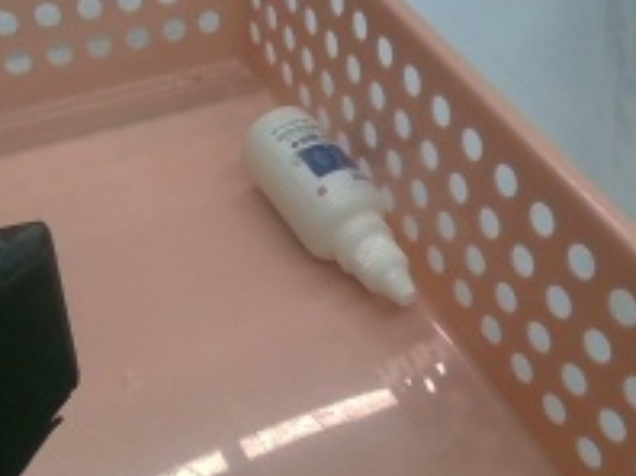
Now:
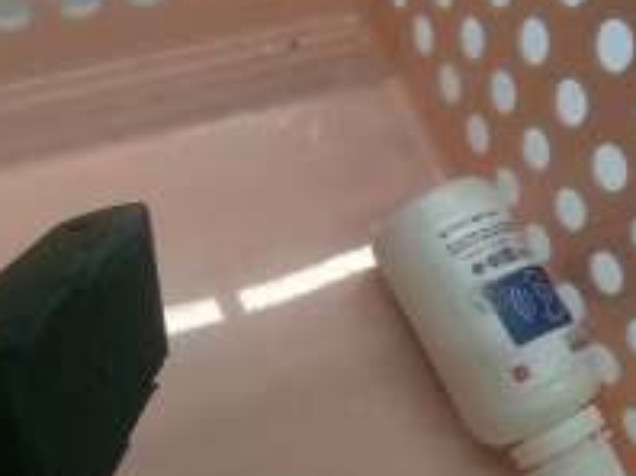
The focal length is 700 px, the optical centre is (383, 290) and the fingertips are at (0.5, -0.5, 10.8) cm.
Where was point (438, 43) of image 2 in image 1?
[277, 53]
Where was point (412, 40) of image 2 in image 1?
[267, 59]
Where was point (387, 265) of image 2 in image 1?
[251, 170]
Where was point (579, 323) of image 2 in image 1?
[371, 180]
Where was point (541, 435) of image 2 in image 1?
[340, 228]
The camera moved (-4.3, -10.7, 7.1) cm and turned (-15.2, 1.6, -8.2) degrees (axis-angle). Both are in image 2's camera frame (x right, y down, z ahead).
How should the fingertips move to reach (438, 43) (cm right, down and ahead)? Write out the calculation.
Match in image 1: (277, 53)
Lens distortion: small
With the camera's turn undone = (277, 53) rotated by (15.2, -1.6, 8.2) degrees = (295, -199)
Parallax in y = -199 - 43 = -242 px
Pixels from centre = -199 - 290 = -489 px
Depth = (focal length * move down - pixels from centre * move ahead) / parallax = (700 * (-10.7) - (-489) * 7.1) / (-242) = (-7490 - (-3471.9)) / (-242) = -4018.1 / (-242) = 16.6 cm
Right of the camera = (x - centre x) * depth / focal length = (438 - 383) * 16.6 / 700 = 1.3 cm
Down from the camera = (y - centre y) * depth / focal length = (43 - 290) * 16.6 / 700 = -5.9 cm
From the fingertips = (right, down, depth) - fingertips = (1.3, -5.9, 16.6) - (0.5, -0.5, 10.8) = (0.8, -5.4, 5.8) cm
Would the fingertips close on that exact spot? no
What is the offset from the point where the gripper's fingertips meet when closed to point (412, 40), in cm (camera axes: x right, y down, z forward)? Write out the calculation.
Match in image 1: (267, 59)
Lens distortion: small
With the camera's turn undone = (267, 59) rotated by (15.2, -1.6, 8.2) degrees = (283, -193)
Parallax in y = -193 - 40 = -233 px
Pixels from centre = -193 - 290 = -483 px
Depth = (focal length * move down - pixels from centre * move ahead) / parallax = (700 * (-10.7) - (-483) * 7.1) / (-233) = (-7490 - (-3429.3)) / (-233) = -4060.7 / (-233) = 17.4 cm
Right of the camera = (x - centre x) * depth / focal length = (412 - 383) * 17.4 / 700 = 0.7 cm
Down from the camera = (y - centre y) * depth / focal length = (40 - 290) * 17.4 / 700 = -6.2 cm
From the fingertips = (right, down, depth) - fingertips = (0.7, -6.2, 17.4) - (0.5, -0.5, 10.8) = (0.2, -5.7, 6.6) cm
Would the fingertips close on that exact spot? no
